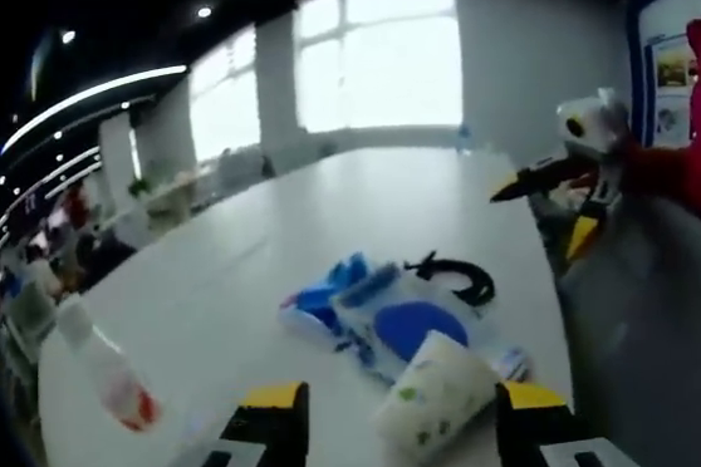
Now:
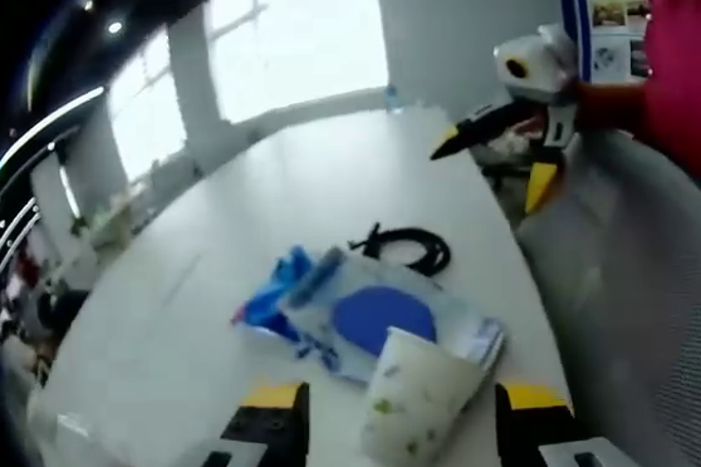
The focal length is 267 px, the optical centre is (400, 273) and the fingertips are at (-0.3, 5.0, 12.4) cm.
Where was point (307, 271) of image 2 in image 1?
[361, 278]
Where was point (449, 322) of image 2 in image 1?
[480, 345]
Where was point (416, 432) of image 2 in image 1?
[430, 423]
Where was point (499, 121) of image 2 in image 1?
[556, 174]
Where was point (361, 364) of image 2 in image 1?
[392, 367]
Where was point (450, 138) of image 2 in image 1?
[510, 184]
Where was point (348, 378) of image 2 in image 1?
[380, 375]
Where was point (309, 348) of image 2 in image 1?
[350, 343]
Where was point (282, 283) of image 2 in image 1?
[336, 283]
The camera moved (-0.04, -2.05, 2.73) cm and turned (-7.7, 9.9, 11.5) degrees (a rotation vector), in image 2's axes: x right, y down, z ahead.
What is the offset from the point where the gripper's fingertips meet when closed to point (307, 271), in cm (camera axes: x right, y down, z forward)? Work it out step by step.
In image 1: (361, 278)
Lens distortion: small
Corrected for the turn = (361, 278) rotated by (7.7, -9.9, -11.5) degrees = (310, 254)
Disparity in y = 254 - 271 = -17 px
Pixels from centre = 254 - 273 = -19 px
Depth = (focal length × move down - pixels from centre × move ahead) / disparity = (267 × (-2.05) - (-19) × 2.73) / (-17) = (-547.35 - (-51.87)) / (-17) = -495.48 / (-17) = 29.1 cm
Right of the camera ≈ -10.6 cm
Down from the camera ≈ -0.2 cm
From the fingertips = (right, down, depth) - fingertips = (-10.6, -0.2, 29.1) - (-0.3, 5.0, 12.4) = (-10.3, -5.2, 16.7) cm
Between the fingers? no
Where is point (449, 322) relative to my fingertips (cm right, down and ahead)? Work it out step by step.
In image 1: (480, 345)
Lens distortion: too large to triangulate
Depth by eye ≈ 24.7 cm
Right of the camera = (x - centre x) × depth / focal length = (449 - 400) × 24.7 / 267 = 4.5 cm
Down from the camera = (y - centre y) × depth / focal length = (322 - 273) × 24.7 / 267 = 4.5 cm
From the fingertips = (right, down, depth) - fingertips = (4.5, 4.5, 24.7) - (-0.3, 5.0, 12.4) = (4.8, -0.5, 12.3) cm
Between the fingers? no
